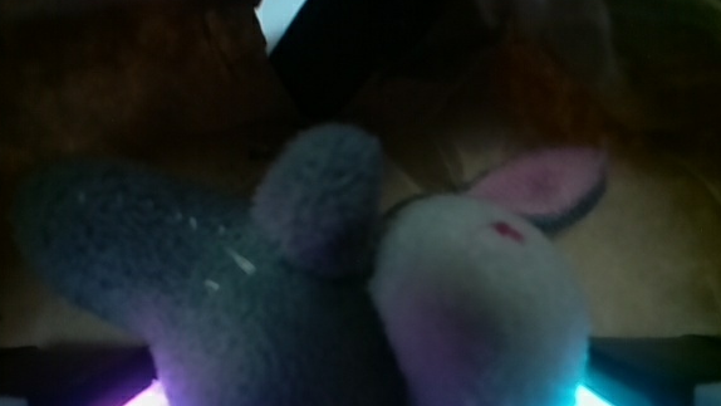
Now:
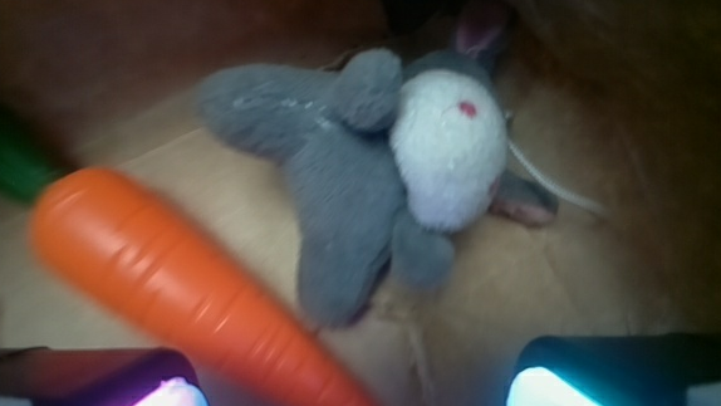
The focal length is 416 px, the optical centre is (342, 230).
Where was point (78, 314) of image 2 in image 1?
out of view
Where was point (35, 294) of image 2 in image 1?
out of view
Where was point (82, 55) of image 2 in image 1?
out of view
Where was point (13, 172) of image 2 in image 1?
out of view
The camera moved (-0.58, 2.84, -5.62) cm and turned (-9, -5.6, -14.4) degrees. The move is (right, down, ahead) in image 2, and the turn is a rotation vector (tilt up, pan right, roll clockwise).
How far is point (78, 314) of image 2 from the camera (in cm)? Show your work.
Same point in image 1: out of view, so can't triangulate
Estimated depth ≈ 10.7 cm
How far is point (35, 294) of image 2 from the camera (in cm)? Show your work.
Same point in image 1: out of view, so can't triangulate
Estimated depth ≈ 10.8 cm
